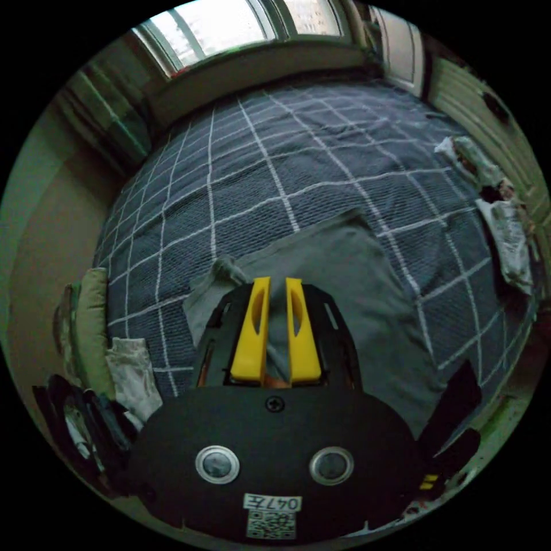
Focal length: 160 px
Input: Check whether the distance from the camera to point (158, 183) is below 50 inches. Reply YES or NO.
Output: YES
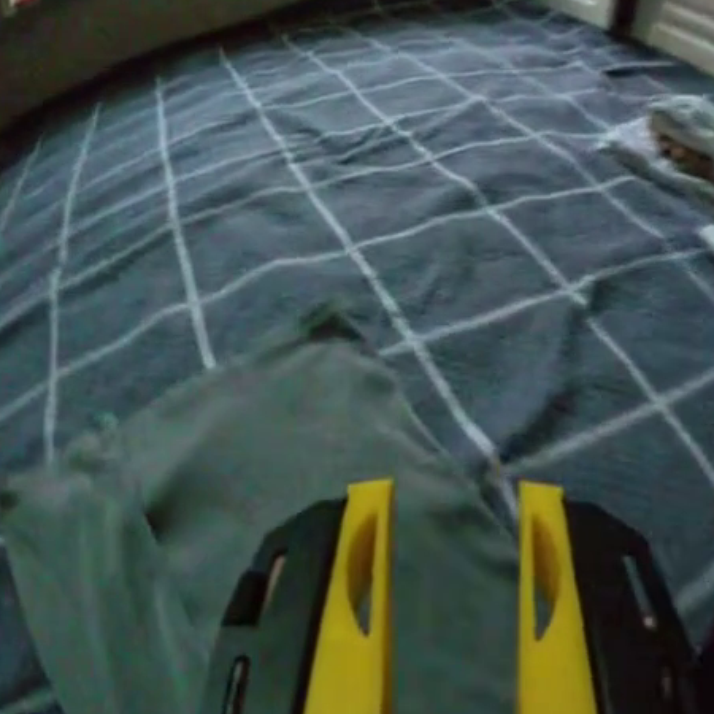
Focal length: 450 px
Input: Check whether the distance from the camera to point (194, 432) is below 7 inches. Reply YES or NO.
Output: NO
